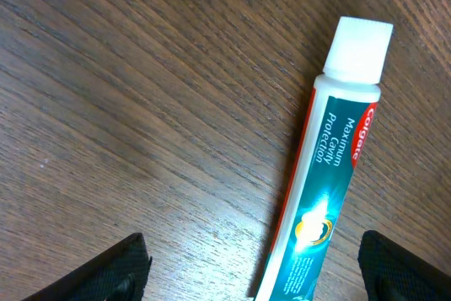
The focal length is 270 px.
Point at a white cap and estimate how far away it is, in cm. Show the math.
Position in the image: (356, 56)
Edges: (349, 81), (365, 19)
Span in pixels = √((365 − 349)² + (81 − 19)²) = 64 px
Physical span ≈ 1.9 cm
Depth = focal length × physical span / span in pixels = 270 × 1.9 / 64 = 8.0 cm
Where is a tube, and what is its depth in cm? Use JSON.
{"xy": [345, 97], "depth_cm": 8.9}
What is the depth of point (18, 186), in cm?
10.2
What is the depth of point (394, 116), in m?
0.116
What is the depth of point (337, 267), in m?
0.149
